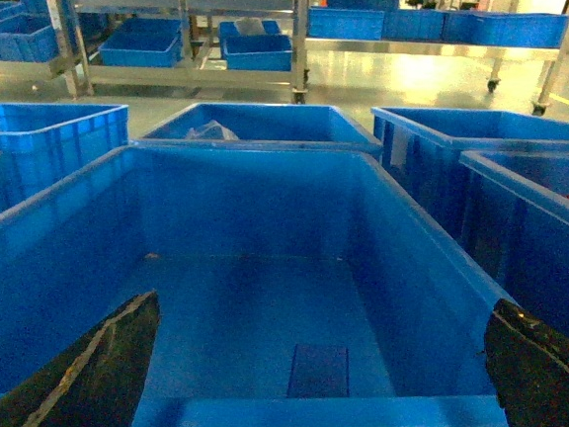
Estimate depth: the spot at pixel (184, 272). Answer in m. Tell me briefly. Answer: Relative to the camera, the spot at pixel (184, 272) sits at a depth of 0.522 metres.
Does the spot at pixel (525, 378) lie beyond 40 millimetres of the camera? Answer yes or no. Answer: Yes.
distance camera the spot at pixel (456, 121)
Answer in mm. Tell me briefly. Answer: The estimated depth of the spot at pixel (456, 121) from the camera is 982 millimetres.
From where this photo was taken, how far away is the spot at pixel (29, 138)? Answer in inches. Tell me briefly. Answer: From the viewpoint of this photo, the spot at pixel (29, 138) is 23.3 inches away.
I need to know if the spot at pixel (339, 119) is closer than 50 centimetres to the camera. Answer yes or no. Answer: No.
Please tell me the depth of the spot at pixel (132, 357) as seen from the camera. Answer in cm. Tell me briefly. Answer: The range from the camera to the spot at pixel (132, 357) is 9.0 centimetres.
